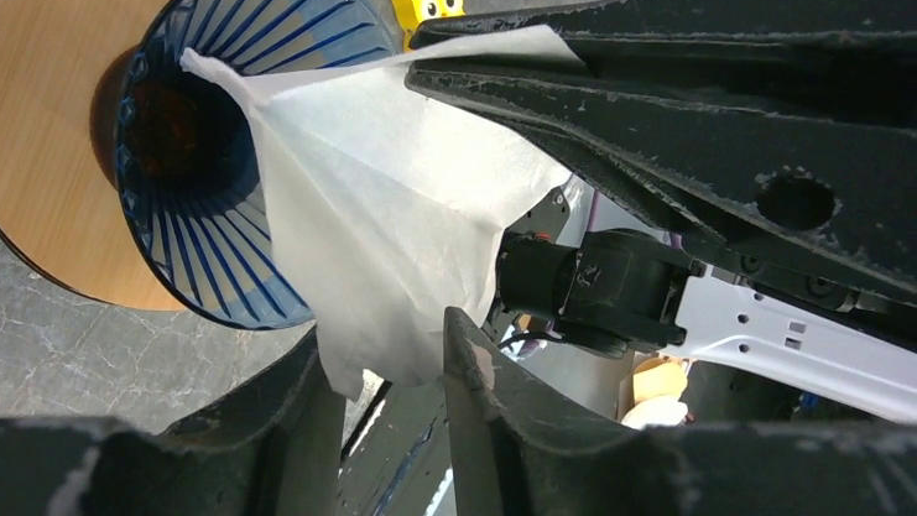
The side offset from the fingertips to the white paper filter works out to 0.2 centimetres to the right.
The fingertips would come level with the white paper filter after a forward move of 1.2 centimetres.
